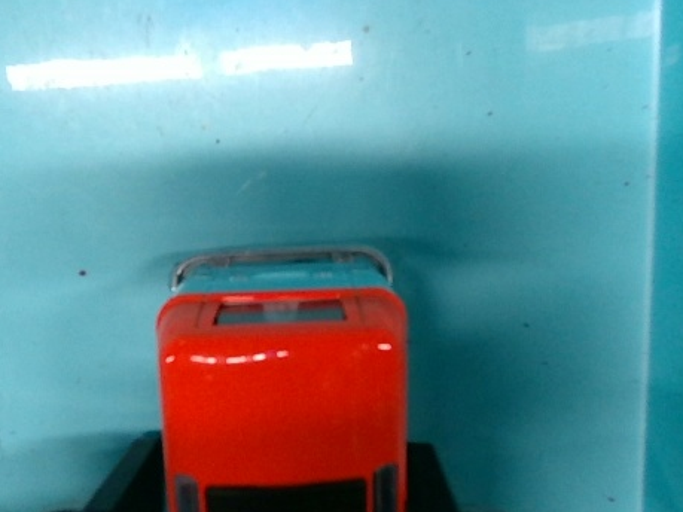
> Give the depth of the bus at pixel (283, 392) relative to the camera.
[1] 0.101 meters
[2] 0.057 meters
1
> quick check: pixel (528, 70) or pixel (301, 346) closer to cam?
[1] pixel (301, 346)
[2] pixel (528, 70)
1
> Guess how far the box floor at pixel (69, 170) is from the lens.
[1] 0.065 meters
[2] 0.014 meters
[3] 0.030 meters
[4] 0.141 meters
4
